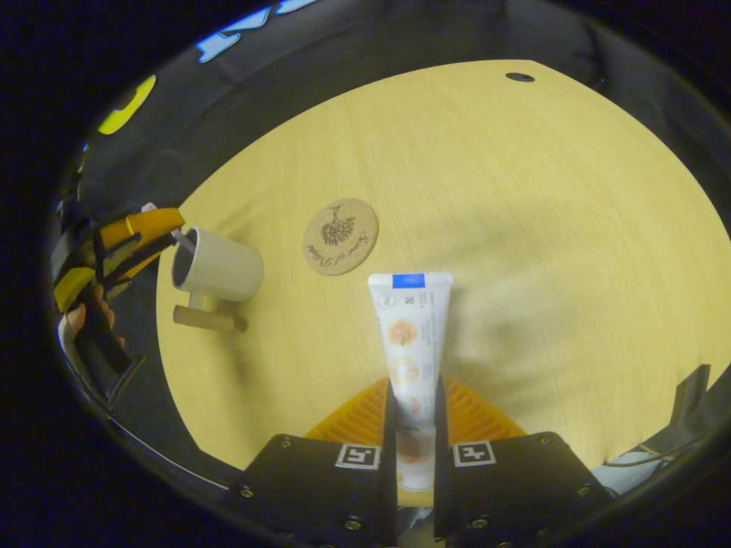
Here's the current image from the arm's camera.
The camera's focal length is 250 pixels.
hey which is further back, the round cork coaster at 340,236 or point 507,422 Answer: the round cork coaster at 340,236
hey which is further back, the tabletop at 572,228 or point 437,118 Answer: point 437,118
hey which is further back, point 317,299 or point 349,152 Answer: point 349,152
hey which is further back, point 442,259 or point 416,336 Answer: point 442,259
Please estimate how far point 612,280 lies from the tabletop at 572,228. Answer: 2.5 inches
